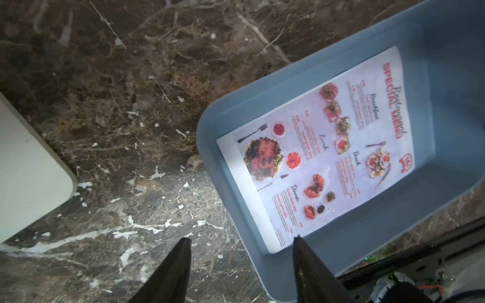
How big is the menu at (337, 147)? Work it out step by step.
Actual size ~ 20.8 cm
Opposite edges: (243, 197), (407, 111)
Apparent size = sqrt((407 - 243)**2 + (197 - 111)**2) = 185 px
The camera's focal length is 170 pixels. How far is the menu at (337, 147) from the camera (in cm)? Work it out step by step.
Depth = focal length * actual size / apparent size = 170 * 20.8 / 185 = 19.1 cm
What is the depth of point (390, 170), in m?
0.201
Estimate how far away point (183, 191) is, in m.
0.161
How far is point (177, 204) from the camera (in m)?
0.162
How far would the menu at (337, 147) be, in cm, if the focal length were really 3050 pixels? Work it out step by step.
Depth = focal length * actual size / apparent size = 3050 * 20.8 / 185 = 342.9 cm
